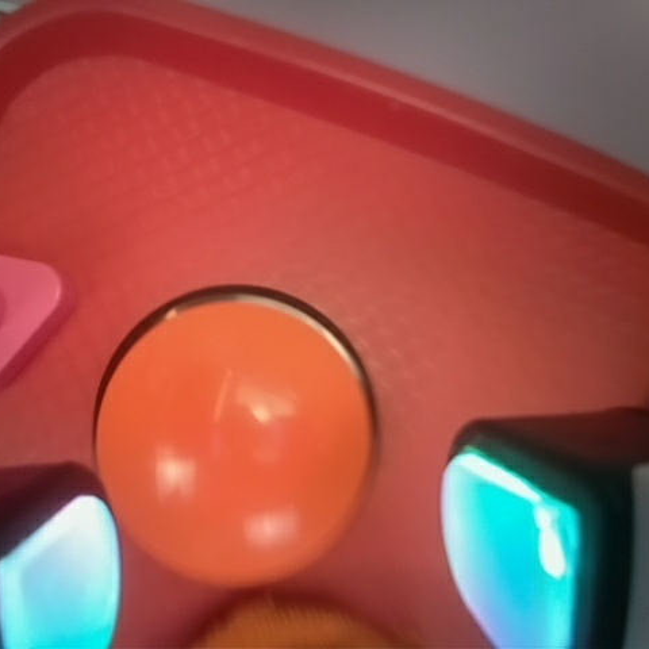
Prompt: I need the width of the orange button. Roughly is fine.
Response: Approx. 70 mm

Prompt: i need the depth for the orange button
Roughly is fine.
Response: Approx. 111 mm

